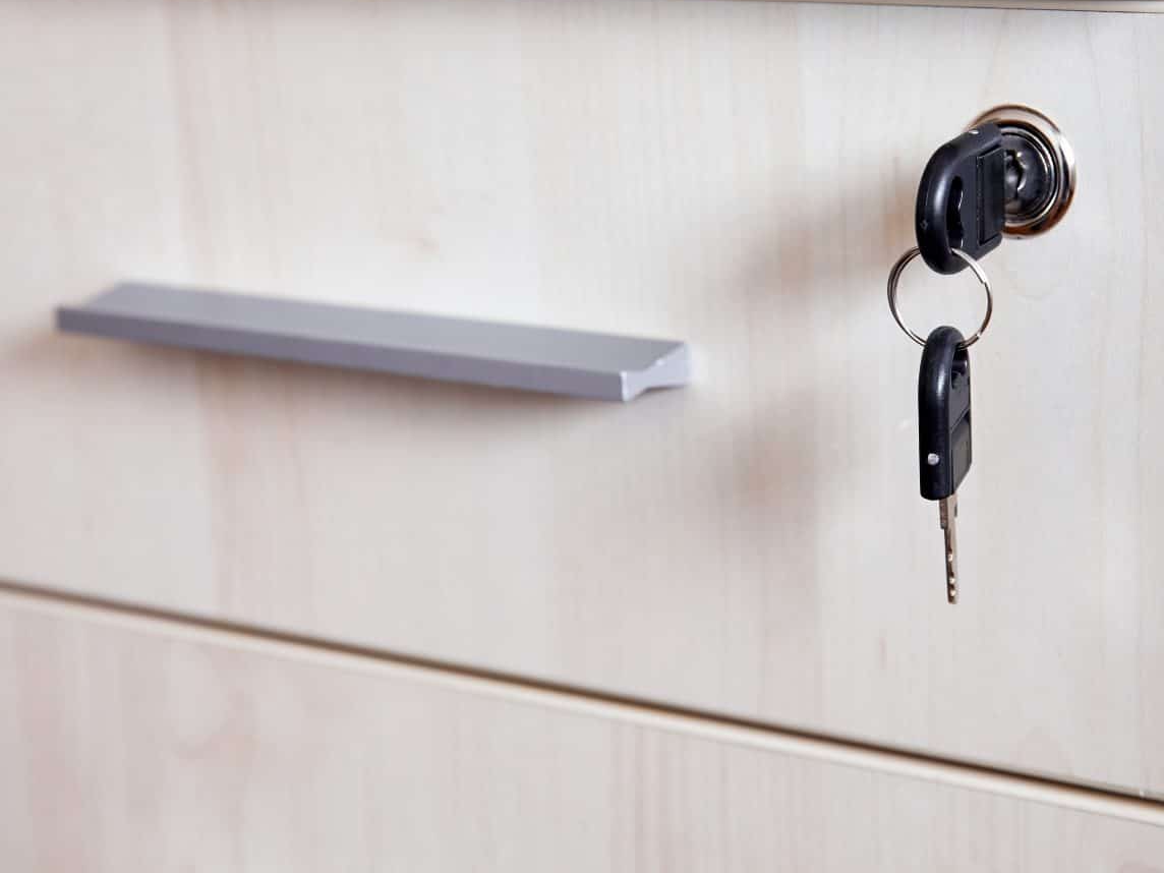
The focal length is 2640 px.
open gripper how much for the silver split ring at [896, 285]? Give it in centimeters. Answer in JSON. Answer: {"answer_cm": 1.9}
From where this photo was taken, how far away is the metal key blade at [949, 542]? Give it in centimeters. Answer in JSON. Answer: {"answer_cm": 45.1}
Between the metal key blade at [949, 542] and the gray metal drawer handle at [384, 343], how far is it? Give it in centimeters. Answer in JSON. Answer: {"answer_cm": 12.1}
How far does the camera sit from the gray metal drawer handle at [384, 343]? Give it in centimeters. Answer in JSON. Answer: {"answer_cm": 50.3}
